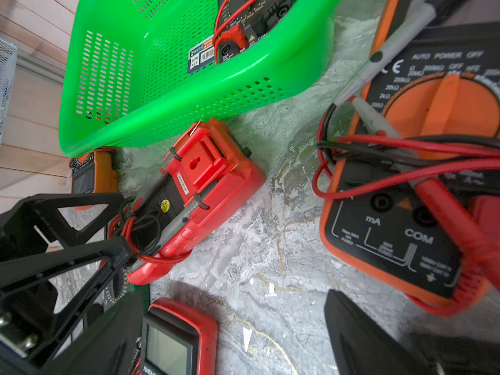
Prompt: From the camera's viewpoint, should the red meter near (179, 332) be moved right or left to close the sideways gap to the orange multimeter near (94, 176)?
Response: left

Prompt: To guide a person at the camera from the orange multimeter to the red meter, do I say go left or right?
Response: right

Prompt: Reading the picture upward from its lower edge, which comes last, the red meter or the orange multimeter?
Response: the orange multimeter

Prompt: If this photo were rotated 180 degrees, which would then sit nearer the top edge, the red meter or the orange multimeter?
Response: the red meter

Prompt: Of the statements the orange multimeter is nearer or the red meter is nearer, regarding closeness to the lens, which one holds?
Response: the red meter is nearer

